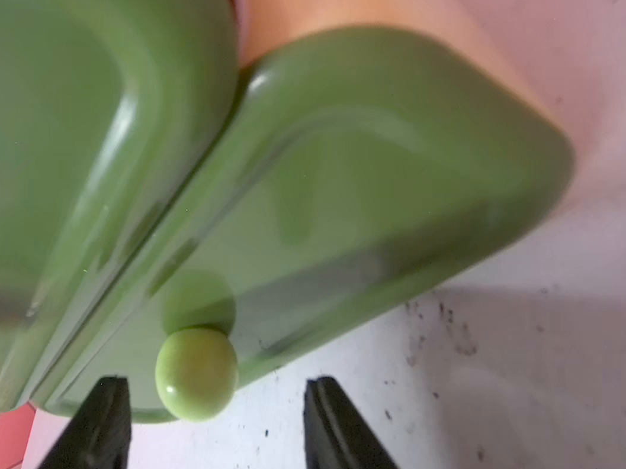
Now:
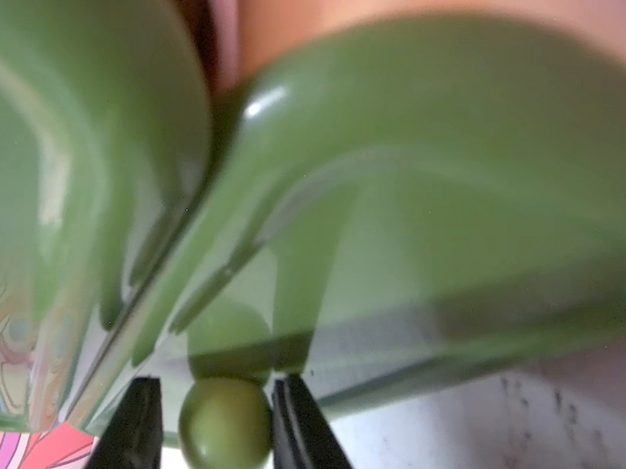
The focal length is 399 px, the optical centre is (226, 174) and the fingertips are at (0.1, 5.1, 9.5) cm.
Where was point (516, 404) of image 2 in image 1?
[415, 319]
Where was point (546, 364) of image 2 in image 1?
[434, 286]
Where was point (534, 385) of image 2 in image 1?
[426, 302]
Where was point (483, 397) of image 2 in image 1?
[393, 319]
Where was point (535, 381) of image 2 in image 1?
[427, 300]
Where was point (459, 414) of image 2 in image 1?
[377, 336]
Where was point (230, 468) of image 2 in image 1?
[207, 400]
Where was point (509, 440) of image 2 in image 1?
[410, 345]
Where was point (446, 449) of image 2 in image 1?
[366, 364]
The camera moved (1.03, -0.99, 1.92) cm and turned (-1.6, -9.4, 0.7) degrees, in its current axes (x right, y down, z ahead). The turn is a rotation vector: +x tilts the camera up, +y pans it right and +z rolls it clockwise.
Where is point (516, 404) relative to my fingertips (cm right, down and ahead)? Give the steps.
Same point in image 1: (415, 319)
Lens distortion: small
With the camera's turn undone = (415, 319) rotated by (1.6, 9.4, -0.7) degrees = (502, 317)
Parallax in y = 317 - 404 = -87 px
Pixels from centre = 317 - 174 = 143 px
Depth = (focal length * move down - pixels from centre * move ahead) / parallax = (399 * (-0.99) - 143 * 1.92) / (-87) = (-395.01 - 274.56) / (-87) = -669.57 / (-87) = 7.7 cm
Right of the camera ≈ 5.6 cm
Down from the camera ≈ 4.2 cm
From the fingertips = (right, down, depth) - fingertips = (5.6, 4.2, 7.7) - (0.1, 5.1, 9.5) = (5.5, -0.9, -1.8) cm
Between the fingers? no
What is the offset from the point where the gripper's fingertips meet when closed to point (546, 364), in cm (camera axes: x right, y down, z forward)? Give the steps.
Same point in image 1: (434, 286)
Lens distortion: small
With the camera's turn undone = (434, 286) rotated by (1.6, 9.4, -0.7) degrees = (525, 282)
Parallax in y = 282 - 364 = -82 px
Pixels from centre = 282 - 174 = 108 px
Depth = (focal length * move down - pixels from centre * move ahead) / parallax = (399 * (-0.99) - 108 * 1.92) / (-82) = (-395.01 - 207.36) / (-82) = -602.37 / (-82) = 7.3 cm
Right of the camera ≈ 5.9 cm
Down from the camera ≈ 3.3 cm
From the fingertips = (right, down, depth) - fingertips = (5.9, 3.3, 7.3) - (0.1, 5.1, 9.5) = (5.8, -1.8, -2.2) cm
Between the fingers? no
